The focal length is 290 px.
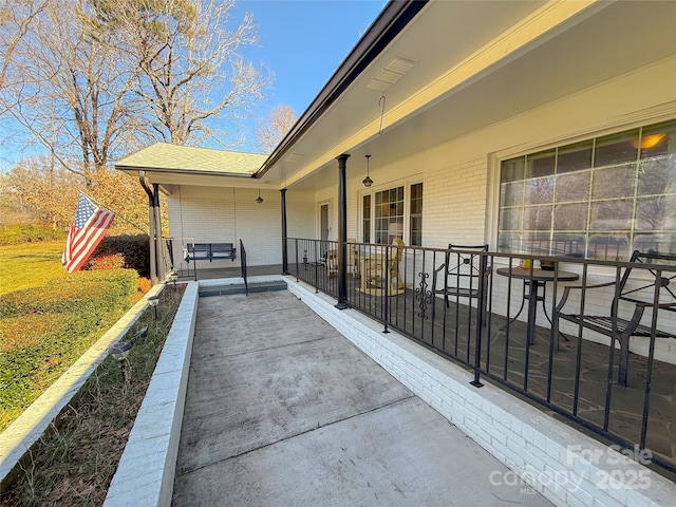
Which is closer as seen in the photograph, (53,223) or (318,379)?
(318,379)

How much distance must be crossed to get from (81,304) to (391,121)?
426cm

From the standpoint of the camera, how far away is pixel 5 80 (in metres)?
10.1

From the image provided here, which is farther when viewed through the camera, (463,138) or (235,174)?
(235,174)

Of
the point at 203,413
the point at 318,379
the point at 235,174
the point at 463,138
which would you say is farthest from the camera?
the point at 235,174

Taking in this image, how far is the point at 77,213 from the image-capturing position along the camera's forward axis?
14.3 ft

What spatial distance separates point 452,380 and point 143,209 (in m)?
13.3

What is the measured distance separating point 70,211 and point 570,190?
50.0 ft

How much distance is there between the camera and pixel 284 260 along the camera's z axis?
22.5ft

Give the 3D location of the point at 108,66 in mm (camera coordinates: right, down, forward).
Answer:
(-9088, -7417, 11328)

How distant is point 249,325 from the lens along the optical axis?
13.4ft

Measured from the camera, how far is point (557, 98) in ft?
9.50

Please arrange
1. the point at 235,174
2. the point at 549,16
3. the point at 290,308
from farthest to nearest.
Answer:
the point at 235,174
the point at 290,308
the point at 549,16

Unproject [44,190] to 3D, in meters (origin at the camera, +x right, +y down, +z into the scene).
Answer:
(-11.21, -2.40, 10.95)

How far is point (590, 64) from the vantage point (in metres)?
2.30

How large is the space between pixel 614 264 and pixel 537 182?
8.11 feet

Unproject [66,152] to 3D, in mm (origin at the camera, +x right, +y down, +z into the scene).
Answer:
(-11190, -4150, 11781)

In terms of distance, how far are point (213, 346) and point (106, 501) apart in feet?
7.63

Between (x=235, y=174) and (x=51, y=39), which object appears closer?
(x=235, y=174)

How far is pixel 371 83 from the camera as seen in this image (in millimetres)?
2432

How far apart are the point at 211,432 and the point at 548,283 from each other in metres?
3.62

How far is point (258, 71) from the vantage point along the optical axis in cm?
1323

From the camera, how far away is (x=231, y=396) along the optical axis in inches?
94.6
